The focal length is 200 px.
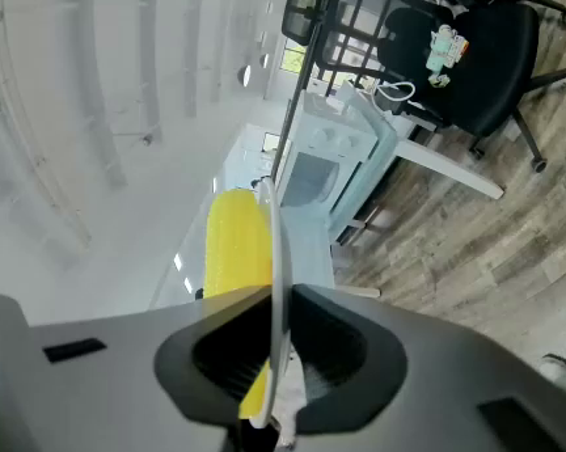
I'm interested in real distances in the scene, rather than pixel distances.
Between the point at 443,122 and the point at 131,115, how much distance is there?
406.9 cm

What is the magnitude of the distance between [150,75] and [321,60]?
3.587 metres

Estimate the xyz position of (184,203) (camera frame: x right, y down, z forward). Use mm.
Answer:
(-1814, -368, 3395)

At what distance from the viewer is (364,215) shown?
1.853 metres

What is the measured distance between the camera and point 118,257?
2.562m

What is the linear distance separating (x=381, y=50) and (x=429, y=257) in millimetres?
1157

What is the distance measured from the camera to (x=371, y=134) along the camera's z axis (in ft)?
1.595

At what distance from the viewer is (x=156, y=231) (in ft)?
9.762

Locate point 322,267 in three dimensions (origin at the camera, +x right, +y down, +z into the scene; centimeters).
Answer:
(13.6, 14.6, 67.8)

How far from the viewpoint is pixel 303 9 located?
60.9cm

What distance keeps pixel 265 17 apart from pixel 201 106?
10.473 feet

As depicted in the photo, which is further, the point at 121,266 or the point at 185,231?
the point at 185,231

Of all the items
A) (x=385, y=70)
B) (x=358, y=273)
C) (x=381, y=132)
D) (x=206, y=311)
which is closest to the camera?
(x=206, y=311)

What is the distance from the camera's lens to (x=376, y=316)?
75 mm

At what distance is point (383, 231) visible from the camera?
1.555m

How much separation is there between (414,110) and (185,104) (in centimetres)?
483.2

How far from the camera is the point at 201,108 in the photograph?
428.3cm

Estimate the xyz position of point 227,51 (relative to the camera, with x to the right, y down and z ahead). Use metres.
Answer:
(-1.491, -4.430, 3.793)

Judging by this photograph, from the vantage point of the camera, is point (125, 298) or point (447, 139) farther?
point (125, 298)

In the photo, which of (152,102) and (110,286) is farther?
(152,102)

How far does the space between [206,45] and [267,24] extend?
2.104 metres

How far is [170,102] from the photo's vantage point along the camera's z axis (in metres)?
3.331

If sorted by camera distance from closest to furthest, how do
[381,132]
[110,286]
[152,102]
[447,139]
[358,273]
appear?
[381,132] < [447,139] < [358,273] < [110,286] < [152,102]
